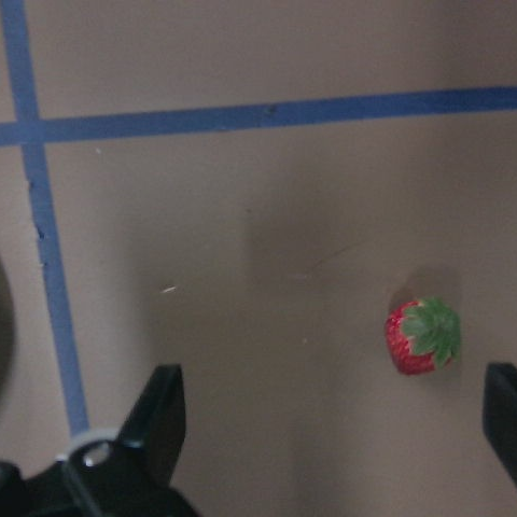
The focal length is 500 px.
Question: Guess how far the strawberry is from the lens. I need it in cm. Digits only.
Answer: 22.5

Question: Jaw opening for the strawberry (cm)? Digits only.
Answer: 3.4

